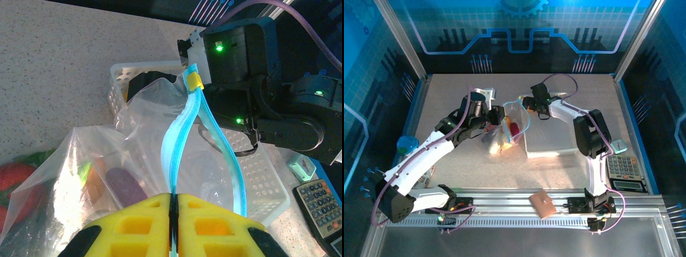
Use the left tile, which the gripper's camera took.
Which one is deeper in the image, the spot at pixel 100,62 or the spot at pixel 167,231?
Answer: The spot at pixel 100,62
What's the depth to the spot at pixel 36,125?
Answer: 33.0cm
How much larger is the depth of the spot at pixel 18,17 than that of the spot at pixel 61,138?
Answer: 5.6cm
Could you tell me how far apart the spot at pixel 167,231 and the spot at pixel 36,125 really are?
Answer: 34.3cm
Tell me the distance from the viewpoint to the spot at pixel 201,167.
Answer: 42.7cm
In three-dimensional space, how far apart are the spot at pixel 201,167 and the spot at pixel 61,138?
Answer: 26.5cm
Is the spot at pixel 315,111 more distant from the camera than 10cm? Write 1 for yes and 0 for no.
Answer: 1
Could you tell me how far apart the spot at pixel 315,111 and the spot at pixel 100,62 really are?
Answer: 39.3cm
